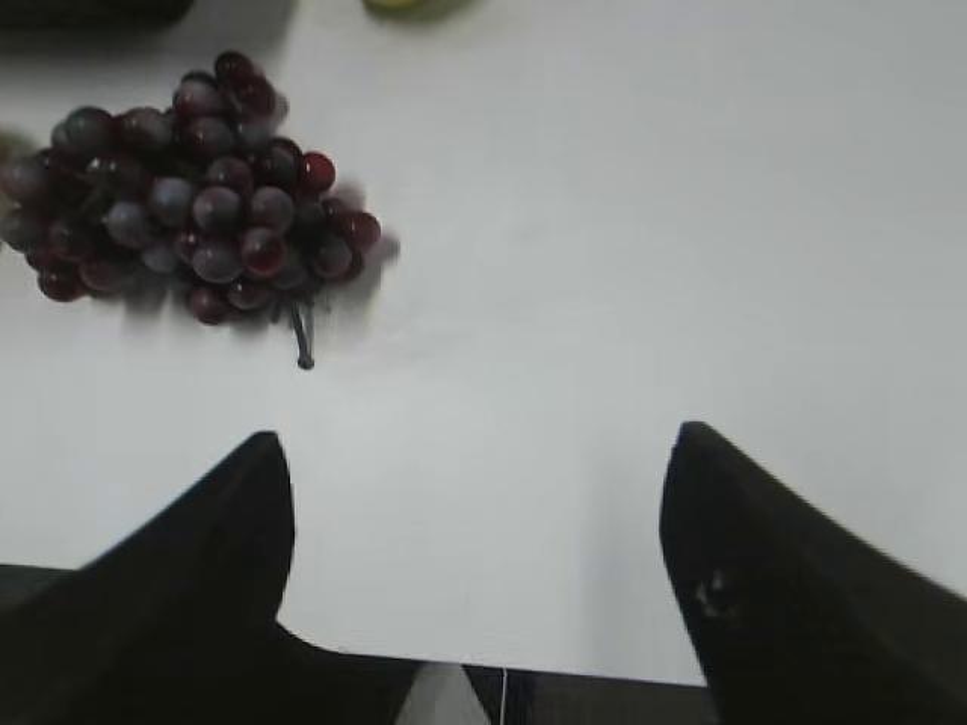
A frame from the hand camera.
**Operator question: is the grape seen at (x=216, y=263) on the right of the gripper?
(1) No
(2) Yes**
(1) No

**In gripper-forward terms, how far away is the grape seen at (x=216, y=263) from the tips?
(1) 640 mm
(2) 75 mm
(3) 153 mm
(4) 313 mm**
(3) 153 mm

